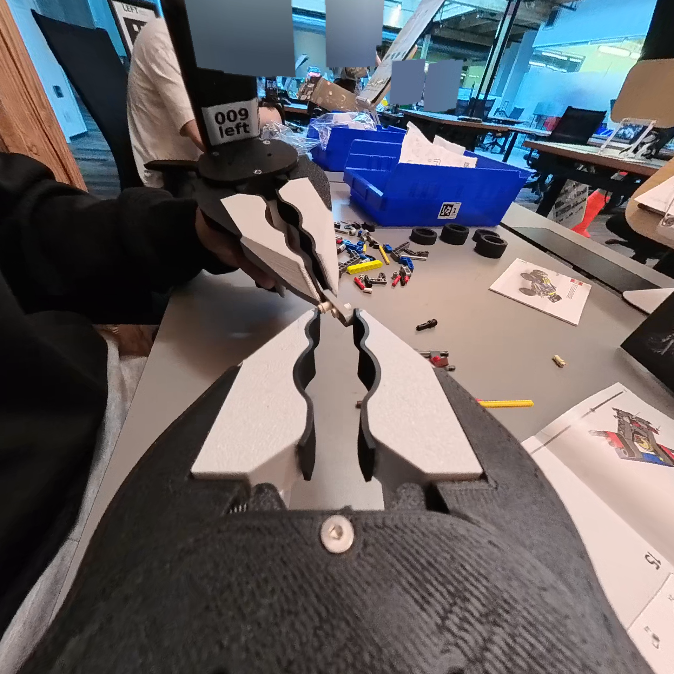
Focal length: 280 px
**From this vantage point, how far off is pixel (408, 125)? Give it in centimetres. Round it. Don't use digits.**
Sixty-one centimetres.

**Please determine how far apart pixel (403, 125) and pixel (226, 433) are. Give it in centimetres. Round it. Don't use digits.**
Four hundred forty centimetres.

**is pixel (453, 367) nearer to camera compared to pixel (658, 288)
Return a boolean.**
True

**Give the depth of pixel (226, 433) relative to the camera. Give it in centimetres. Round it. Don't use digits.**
Seven centimetres.

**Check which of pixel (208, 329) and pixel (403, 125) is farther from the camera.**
Pixel (403, 125).

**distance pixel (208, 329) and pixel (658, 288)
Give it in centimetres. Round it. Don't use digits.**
Sixty-four centimetres.

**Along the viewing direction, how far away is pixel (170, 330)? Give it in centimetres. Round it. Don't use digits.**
Twenty-five centimetres.

